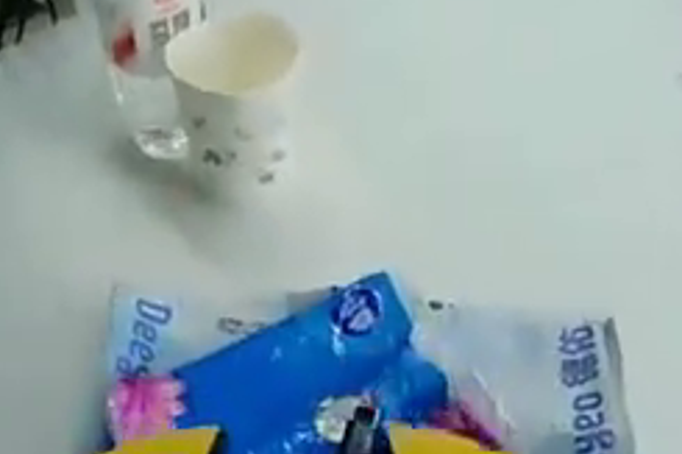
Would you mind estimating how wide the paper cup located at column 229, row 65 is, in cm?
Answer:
5.2 cm
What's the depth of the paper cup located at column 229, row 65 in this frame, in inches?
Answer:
About 11.5 in from the camera.
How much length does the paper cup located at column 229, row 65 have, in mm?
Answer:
Approximately 90 mm.
